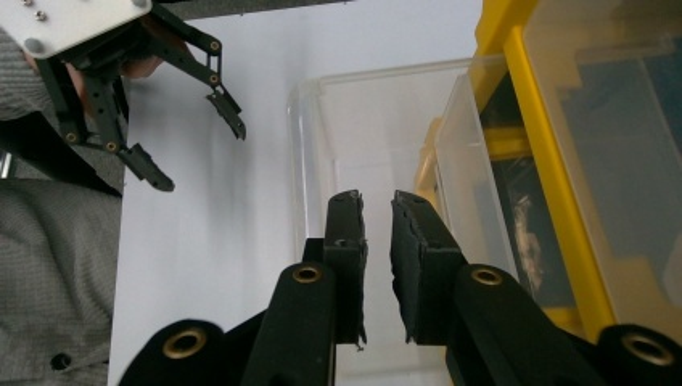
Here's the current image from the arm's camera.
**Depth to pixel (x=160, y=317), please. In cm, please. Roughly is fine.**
About 32 centimetres from the camera.

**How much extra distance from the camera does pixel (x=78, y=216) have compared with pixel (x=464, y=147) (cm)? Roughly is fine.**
By about 26 centimetres.

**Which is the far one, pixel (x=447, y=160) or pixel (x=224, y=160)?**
Pixel (x=224, y=160) is further.

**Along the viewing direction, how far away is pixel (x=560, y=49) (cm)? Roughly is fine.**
That's 13 centimetres.

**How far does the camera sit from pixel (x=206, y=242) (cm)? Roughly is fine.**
34 centimetres, roughly.

